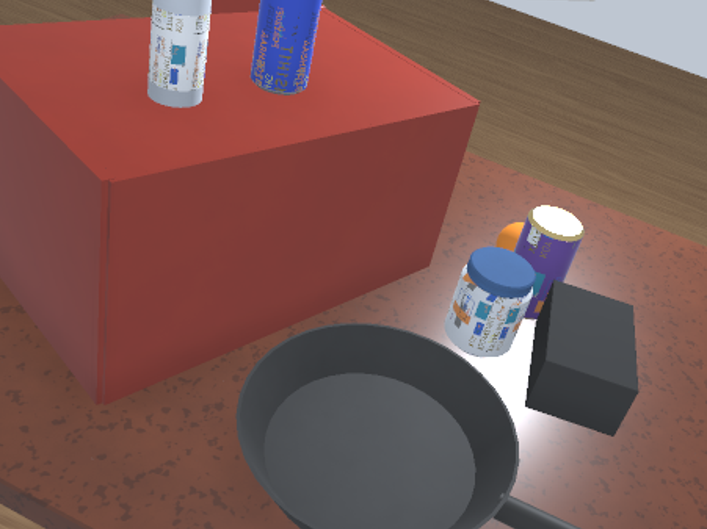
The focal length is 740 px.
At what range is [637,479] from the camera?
0.690 m

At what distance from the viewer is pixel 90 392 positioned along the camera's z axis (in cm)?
65.6

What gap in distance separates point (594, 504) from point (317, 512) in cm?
25.0

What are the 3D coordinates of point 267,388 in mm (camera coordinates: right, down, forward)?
(-74, 108, 667)

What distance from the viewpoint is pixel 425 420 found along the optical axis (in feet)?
2.290

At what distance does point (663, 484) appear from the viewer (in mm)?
691

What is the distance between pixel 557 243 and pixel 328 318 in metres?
0.258

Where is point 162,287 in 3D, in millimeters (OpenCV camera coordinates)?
(-152, 18, 617)

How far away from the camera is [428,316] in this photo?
0.825 meters

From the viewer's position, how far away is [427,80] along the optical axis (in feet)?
2.608

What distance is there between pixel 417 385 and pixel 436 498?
0.409 ft

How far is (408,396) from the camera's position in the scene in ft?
2.355

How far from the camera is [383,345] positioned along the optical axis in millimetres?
730

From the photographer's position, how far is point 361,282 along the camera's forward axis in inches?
32.19

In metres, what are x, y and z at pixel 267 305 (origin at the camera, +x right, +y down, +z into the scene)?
(-0.081, 0.039, 0.727)
